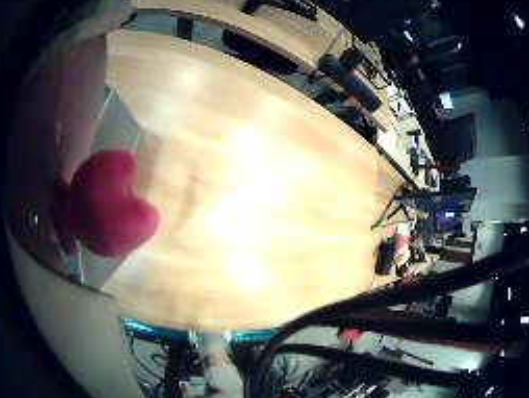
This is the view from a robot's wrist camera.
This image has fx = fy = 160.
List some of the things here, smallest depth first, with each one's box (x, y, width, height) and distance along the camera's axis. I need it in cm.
1. black office chair: [223, 29, 75, 46], 59.4 cm
2. black office chair: [335, 106, 42, 40], 116.2 cm

